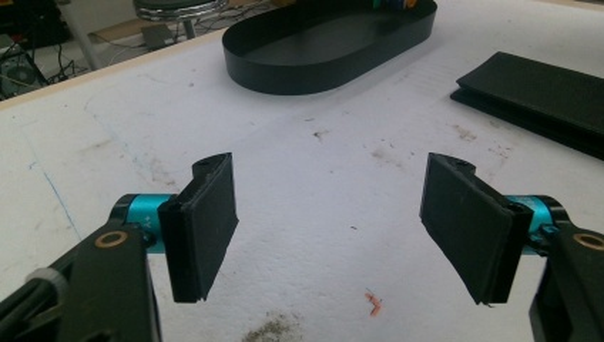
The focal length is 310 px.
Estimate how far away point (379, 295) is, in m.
0.15
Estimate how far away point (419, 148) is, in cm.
23.2
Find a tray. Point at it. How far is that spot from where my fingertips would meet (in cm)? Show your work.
Where the fingertips would meet: pixel (328, 191), depth ≈ 11.4 cm
Tray: pixel (299, 49), depth ≈ 36.9 cm
Ahead = object depth − fingertip depth = 36.9 − 11.4 = 25.5 cm
Right of the fingertips ≈ -1.2 cm
Down from the fingertips ≈ -15.3 cm
Distance = √(ahead² + right² + down²) = √(25.5² + (-1.2)² + (-15.3)²) = 29.8 cm
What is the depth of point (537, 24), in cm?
40.8
